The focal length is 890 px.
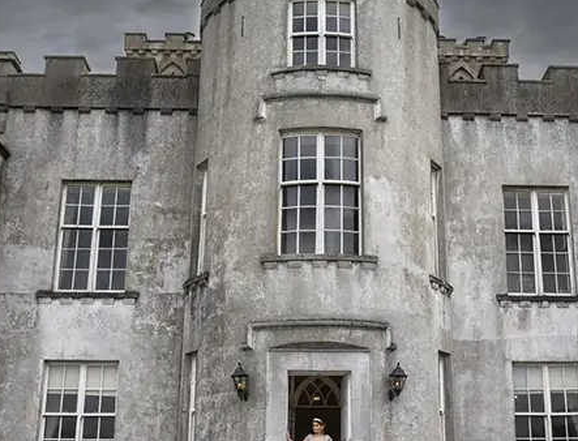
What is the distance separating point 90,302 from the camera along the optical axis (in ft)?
58.6

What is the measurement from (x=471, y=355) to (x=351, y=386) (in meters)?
3.55

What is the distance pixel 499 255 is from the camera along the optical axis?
18.1 metres

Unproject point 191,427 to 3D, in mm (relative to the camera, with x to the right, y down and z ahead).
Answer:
(-1789, 3784, 16396)

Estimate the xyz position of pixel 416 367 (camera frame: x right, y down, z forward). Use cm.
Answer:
(225, 258, 1567)

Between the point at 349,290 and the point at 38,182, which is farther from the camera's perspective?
the point at 38,182

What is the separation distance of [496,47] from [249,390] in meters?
18.2

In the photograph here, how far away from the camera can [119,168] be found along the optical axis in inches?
736

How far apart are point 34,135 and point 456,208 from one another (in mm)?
8981

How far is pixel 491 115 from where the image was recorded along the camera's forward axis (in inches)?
748

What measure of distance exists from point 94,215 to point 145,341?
2892 mm

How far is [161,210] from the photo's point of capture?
18.4 meters

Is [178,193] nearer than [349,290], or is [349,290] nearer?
[349,290]

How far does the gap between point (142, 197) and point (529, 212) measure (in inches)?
318

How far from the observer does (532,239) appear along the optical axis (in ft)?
60.5

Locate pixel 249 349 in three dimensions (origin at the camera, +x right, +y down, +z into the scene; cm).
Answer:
(-67, 221, 1536)

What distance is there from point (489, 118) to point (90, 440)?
413 inches

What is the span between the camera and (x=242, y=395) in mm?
15128

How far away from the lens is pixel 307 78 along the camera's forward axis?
1690 centimetres

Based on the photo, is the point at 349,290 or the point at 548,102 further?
the point at 548,102

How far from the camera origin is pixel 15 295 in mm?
17910
